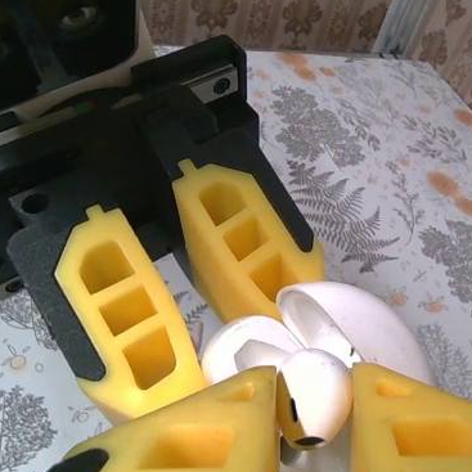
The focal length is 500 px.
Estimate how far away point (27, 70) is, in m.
0.099
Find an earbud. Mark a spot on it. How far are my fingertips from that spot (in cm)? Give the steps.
Where the fingertips would meet: pixel (313, 391), depth ≈ 9.3 cm
Earbud: pixel (313, 405), depth ≈ 8.3 cm
Ahead = object depth - fingertip depth = 8.3 - 9.3 = -1.0 cm
Right of the fingertips ≈ 0.0 cm
Down from the fingertips ≈ -0.2 cm
Straight-line distance = √(ahead² + right² + down²) = √((-1.0)² + 0.0² + (-0.2)²) = 1.0 cm
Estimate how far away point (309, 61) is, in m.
0.720
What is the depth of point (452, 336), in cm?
44.1
